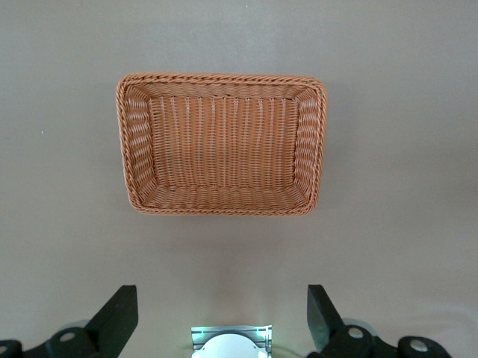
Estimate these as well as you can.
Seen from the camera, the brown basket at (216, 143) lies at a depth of 54.5 cm.
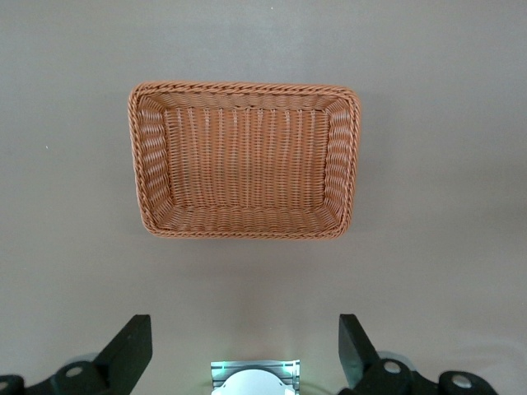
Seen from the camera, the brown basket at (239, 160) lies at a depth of 54.6 cm.
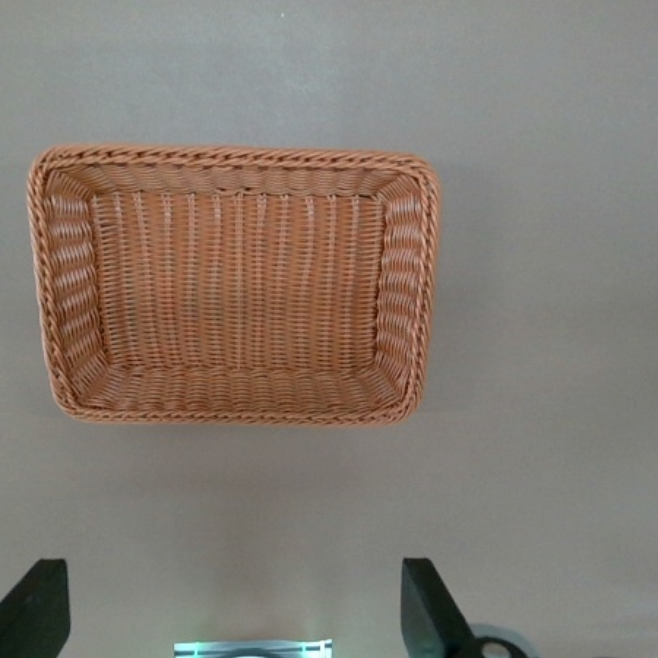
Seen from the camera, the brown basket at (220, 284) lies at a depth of 54.7 cm.
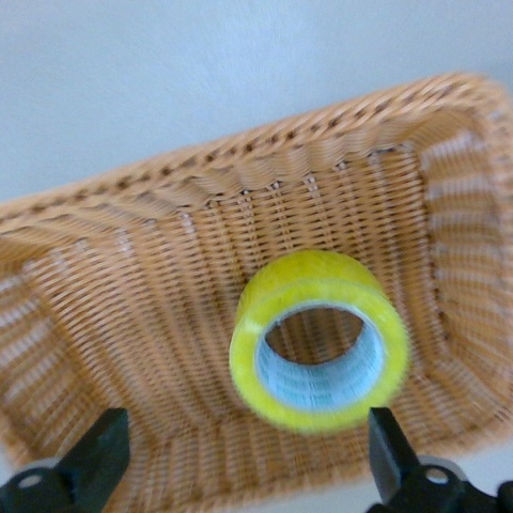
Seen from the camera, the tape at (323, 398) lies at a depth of 28.0 cm.
